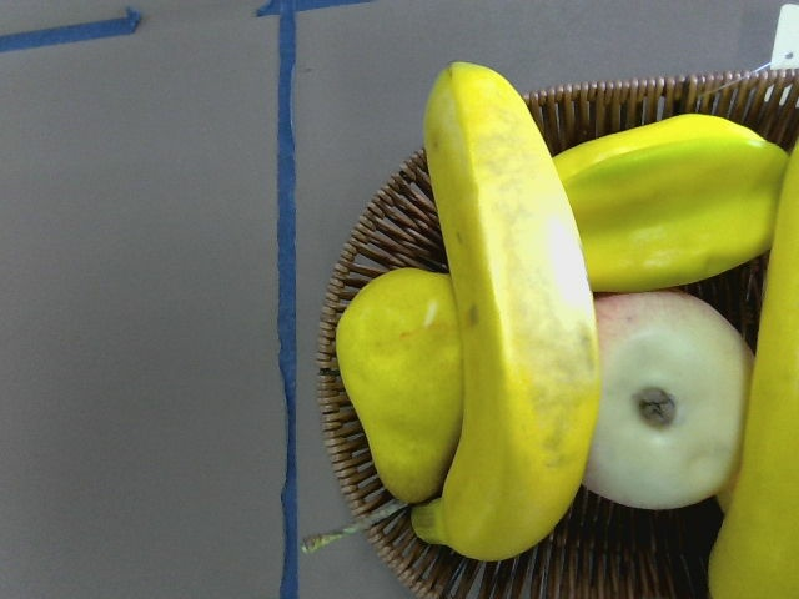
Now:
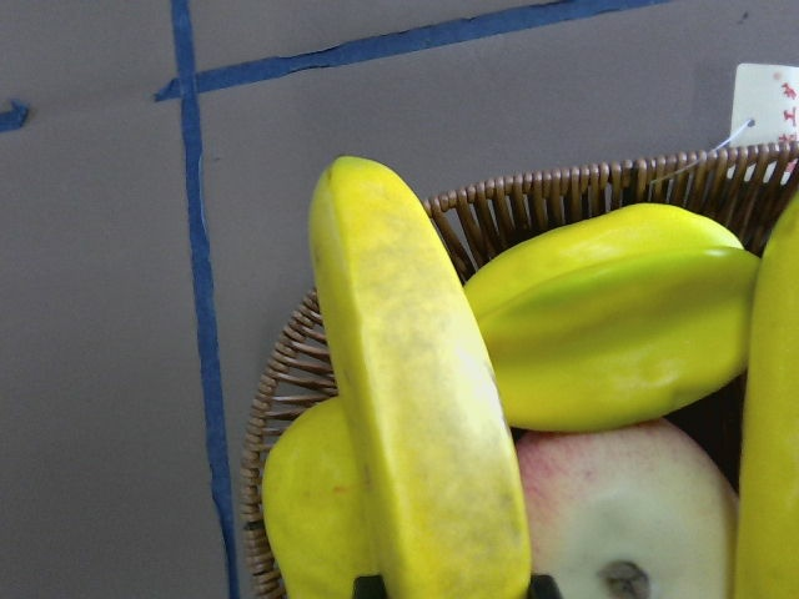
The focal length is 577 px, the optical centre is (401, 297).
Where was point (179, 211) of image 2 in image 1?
[270, 114]
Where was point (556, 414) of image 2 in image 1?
[604, 275]
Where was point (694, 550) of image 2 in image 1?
[715, 380]
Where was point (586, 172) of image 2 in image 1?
[644, 84]
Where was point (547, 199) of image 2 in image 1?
[607, 106]
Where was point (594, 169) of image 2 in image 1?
[652, 81]
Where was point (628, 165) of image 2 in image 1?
[681, 79]
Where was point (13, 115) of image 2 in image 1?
[126, 21]
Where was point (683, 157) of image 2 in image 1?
[729, 75]
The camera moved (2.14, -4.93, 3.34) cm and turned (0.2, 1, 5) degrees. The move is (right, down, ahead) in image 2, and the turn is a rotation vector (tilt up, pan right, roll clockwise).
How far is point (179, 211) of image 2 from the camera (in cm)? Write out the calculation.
Same point in image 1: (270, 114)
Lens distortion: small
Without the rotation = (270, 114) rotated by (-0.2, -1, -5) degrees = (244, 128)
Shift in y = 128 − 211 = -83 px
Pixels from centre = 128 − 297 = -169 px
Depth = (focal length × move down − pixels from centre × move ahead) ÷ shift = (577 × (-4.93) − (-169) × 3.34) ÷ (-83) = (-2844.61 − (-564.46)) ÷ (-83) = -2280.15 ÷ (-83) = 27.5 cm
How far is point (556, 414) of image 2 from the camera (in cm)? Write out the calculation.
Same point in image 1: (604, 275)
Lens distortion: small
Without the rotation = (604, 275) rotated by (-0.2, -1, -5) degrees = (590, 260)
Shift in y = 260 − 414 = -154 px
Pixels from centre = 260 − 297 = -37 px
Depth = (focal length × move down − pixels from centre × move ahead) ÷ shift = (577 × (-4.93) − (-37) × 3.34) ÷ (-154) = (-2844.61 − (-123.58)) ÷ (-154) = -2721.03 ÷ (-154) = 17.7 cm
